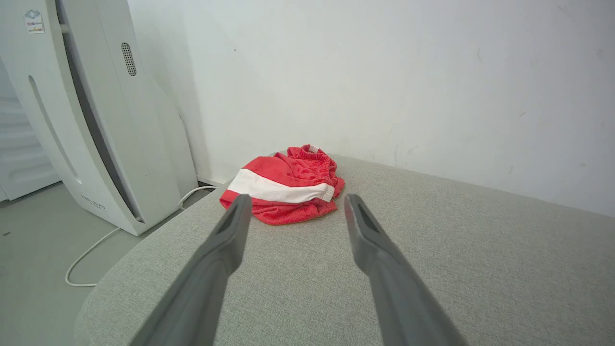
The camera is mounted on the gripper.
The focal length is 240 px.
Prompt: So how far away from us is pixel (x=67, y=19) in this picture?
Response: 49.7 centimetres

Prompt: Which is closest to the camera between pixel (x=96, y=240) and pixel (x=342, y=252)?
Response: pixel (x=342, y=252)

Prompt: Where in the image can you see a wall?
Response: (x=384, y=72)

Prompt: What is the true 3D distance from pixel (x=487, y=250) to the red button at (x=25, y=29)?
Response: I don't see the red button anywhere in the frame.

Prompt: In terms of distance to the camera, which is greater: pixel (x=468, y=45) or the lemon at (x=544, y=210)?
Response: The camera can't see the lemon from here.

